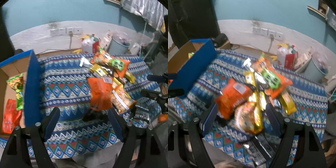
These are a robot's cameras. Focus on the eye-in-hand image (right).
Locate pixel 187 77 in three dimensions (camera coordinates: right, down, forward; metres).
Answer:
(-0.271, -0.029, 0.254)

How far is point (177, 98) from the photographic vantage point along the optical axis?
0.810ft

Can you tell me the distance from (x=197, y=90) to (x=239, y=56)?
25.2 cm

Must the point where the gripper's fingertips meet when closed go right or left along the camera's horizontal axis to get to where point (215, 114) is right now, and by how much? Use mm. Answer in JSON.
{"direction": "left", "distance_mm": 32}

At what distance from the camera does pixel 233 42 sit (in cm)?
99.8

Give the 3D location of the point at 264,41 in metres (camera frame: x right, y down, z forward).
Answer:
(0.151, -0.488, 0.818)

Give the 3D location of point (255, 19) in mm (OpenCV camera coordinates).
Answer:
(57, -663, 626)

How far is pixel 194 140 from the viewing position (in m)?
0.039

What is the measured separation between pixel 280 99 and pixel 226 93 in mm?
188

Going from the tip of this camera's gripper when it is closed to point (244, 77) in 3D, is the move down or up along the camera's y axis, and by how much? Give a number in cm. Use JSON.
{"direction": "up", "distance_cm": 6.5}

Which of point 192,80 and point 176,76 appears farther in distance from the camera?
point 192,80

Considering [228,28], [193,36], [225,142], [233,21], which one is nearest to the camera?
[225,142]

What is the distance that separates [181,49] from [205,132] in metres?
0.537

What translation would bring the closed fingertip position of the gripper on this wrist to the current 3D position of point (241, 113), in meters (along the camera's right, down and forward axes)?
(-0.011, 0.043, 0.073)

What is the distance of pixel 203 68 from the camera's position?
339 millimetres

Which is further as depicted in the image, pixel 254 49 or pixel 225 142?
pixel 254 49

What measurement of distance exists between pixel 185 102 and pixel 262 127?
1.035ft

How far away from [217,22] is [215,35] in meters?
0.199

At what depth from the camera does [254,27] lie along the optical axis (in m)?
0.708

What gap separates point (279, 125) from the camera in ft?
0.227

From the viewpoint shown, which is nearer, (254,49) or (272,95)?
(272,95)

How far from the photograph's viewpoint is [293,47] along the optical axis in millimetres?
656

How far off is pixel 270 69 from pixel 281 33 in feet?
2.138

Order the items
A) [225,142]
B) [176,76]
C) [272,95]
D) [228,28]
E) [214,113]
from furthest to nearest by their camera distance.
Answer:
[228,28]
[272,95]
[225,142]
[176,76]
[214,113]

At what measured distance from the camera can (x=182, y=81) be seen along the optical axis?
233 mm

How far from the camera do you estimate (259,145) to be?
0.565 feet

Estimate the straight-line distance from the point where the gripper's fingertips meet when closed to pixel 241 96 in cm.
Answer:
10.0
